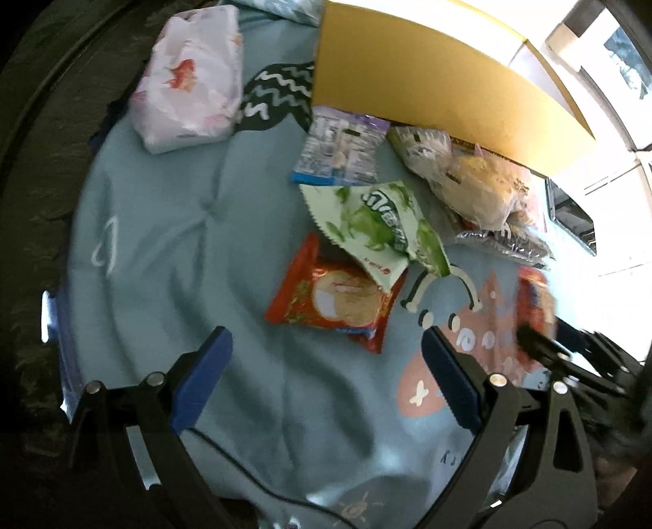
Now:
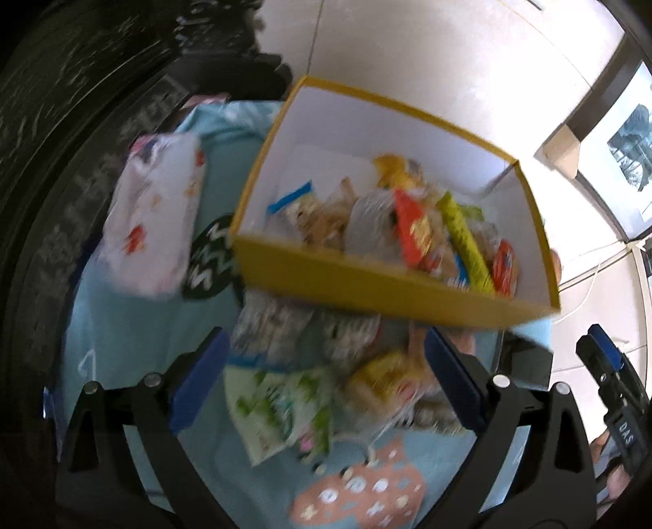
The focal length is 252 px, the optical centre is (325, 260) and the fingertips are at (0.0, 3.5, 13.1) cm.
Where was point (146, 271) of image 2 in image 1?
[194, 105]
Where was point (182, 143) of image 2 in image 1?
[223, 11]
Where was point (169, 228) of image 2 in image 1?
[219, 65]
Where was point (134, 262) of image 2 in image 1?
[179, 96]
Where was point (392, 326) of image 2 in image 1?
[457, 149]
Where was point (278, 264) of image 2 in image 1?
[365, 43]
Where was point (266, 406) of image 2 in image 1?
[367, 214]
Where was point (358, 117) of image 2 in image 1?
out of view
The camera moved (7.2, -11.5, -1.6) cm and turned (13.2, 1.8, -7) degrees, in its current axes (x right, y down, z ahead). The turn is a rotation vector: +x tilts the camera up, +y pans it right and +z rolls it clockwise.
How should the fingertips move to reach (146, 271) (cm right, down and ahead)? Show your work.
Match in image 1: (194, 105)
Lens distortion: too large to triangulate
Depth by eye ≈ 20.2 cm
Right of the camera ≈ -17.5 cm
Down from the camera ≈ 1.1 cm
Offset = (right, down, depth) − fingertips = (-17.5, 1.1, 20.2) − (0.0, 3.5, 13.1) = (-17.5, -2.4, 7.1) cm
Between the fingers? no
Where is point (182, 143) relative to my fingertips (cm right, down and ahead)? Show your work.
Match in image 1: (223, 11)
Lens distortion: significant, but it mostly cancels in the depth
Without the rotation = (223, 11) rotated by (-13.2, -1.8, 7) degrees = (255, 95)
Disparity in x = 255 − 182 = 73 px
Pixels from centre = 255 − 325 = -70 px
Depth = (focal length × move right − pixels from centre × move ahead) ÷ disparity = (252 × 7.2 − (-70) × (-1.6)) ÷ 73 = (1814.4 − 112) ÷ 73 = 1702.4 ÷ 73 = 23.3 cm
Right of the camera ≈ -16.4 cm
Down from the camera ≈ -13.4 cm
Offset = (right, down, depth) − fingertips = (-16.4, -13.4, 23.3) − (0.0, 3.5, 13.1) = (-16.4, -16.9, 10.2) cm
Between the fingers? no
